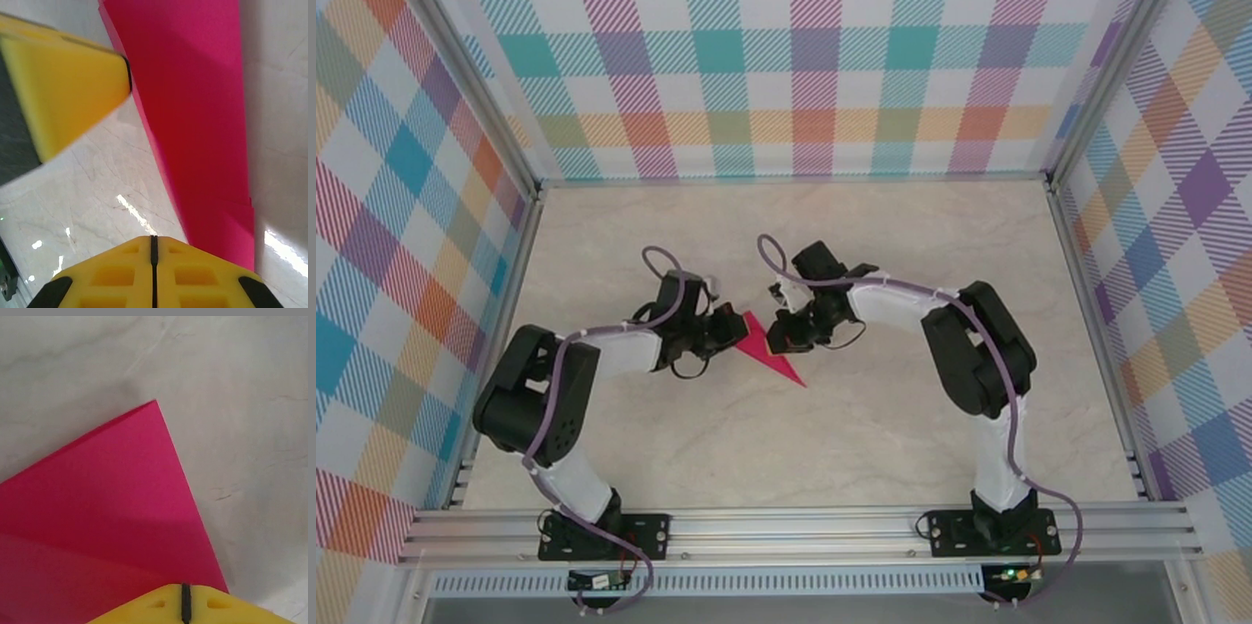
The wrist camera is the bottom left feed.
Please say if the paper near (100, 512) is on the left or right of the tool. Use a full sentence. Compared with the jaws, the paper near (100, 512) is off to the left.
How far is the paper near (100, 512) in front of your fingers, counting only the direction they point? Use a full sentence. The forward offset of the paper near (100, 512) from the gripper's fingertips along the gripper's pointing direction is 2.4 centimeters.
